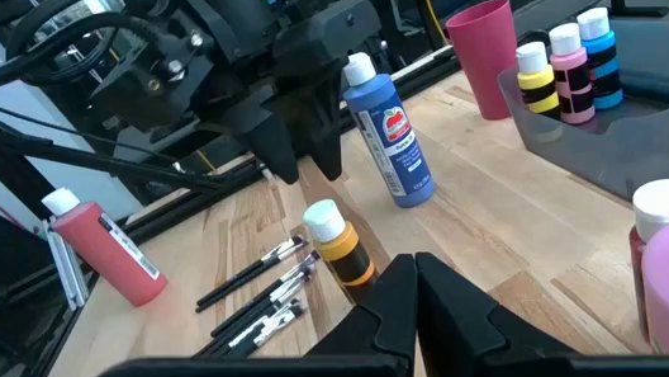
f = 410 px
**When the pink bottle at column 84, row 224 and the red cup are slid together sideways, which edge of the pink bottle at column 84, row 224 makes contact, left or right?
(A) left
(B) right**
(B)

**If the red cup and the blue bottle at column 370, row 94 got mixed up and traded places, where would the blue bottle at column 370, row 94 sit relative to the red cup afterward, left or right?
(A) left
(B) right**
(B)

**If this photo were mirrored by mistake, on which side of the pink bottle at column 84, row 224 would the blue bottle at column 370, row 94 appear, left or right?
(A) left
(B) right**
(A)

